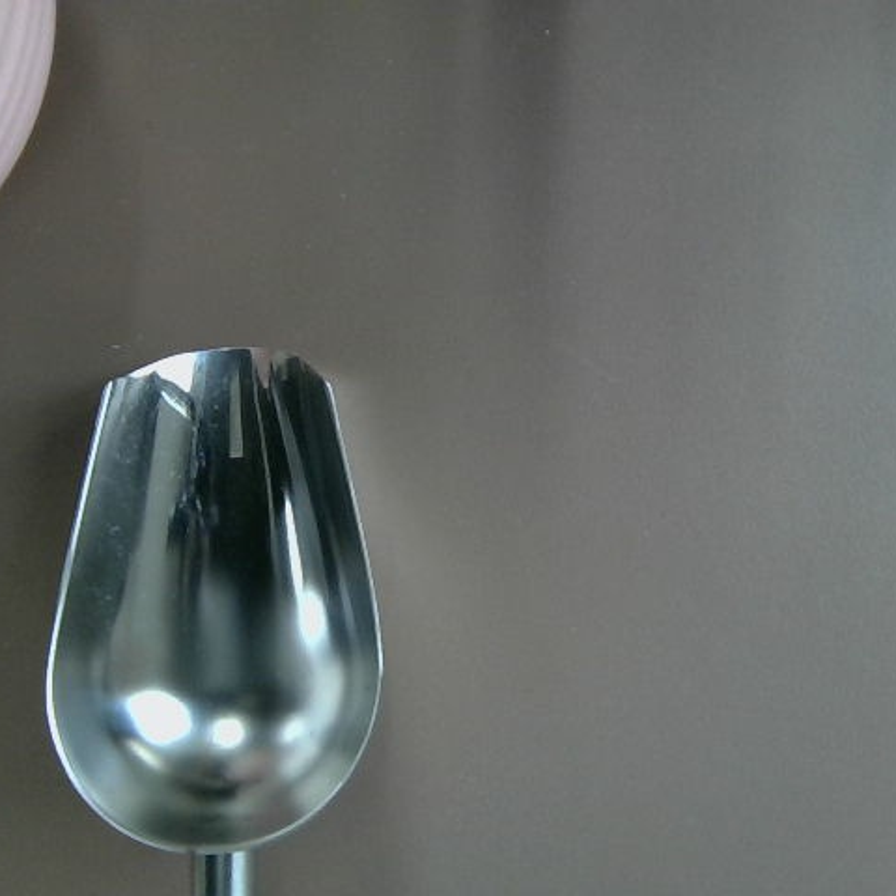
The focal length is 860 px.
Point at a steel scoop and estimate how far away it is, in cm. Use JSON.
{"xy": [219, 635], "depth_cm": 26.4}
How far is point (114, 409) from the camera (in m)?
0.261
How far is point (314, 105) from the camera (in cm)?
27.9
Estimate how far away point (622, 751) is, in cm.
29.0
